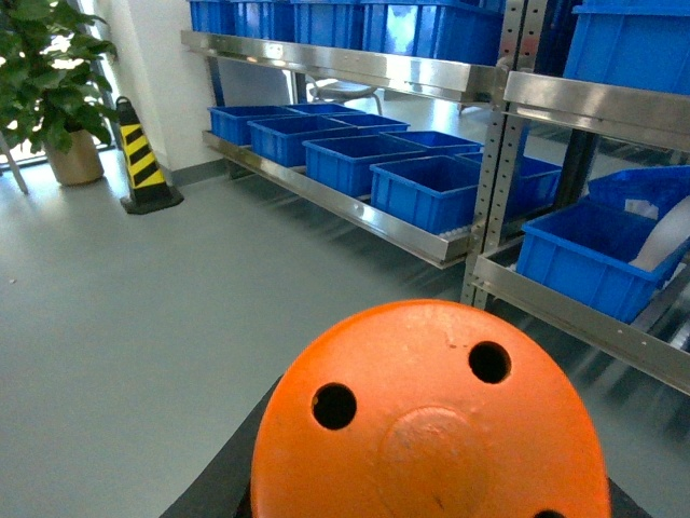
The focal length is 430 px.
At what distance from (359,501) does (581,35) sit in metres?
1.18

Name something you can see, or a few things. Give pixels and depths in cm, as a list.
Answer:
- orange cap (431,421): 7.2 cm

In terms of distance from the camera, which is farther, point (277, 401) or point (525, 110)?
point (525, 110)

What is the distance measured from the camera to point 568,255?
116.9 centimetres

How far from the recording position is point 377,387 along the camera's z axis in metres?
0.08

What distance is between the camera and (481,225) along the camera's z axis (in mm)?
1481

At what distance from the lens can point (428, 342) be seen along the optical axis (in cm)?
8.0

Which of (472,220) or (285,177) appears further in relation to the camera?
(285,177)

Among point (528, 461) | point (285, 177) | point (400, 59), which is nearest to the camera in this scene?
point (528, 461)

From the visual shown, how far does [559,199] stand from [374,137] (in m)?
0.95

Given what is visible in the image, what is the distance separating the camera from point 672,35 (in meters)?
0.85

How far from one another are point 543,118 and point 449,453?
116.5cm

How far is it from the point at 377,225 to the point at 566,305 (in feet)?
2.45

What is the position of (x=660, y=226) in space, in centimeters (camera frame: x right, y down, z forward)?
(99.8, -13.6, 137.8)

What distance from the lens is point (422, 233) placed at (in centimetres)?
152.4

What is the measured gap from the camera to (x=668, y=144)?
871 mm

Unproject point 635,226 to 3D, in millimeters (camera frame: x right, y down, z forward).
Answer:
(963, -142, 1447)

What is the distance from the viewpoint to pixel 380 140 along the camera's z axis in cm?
226.3
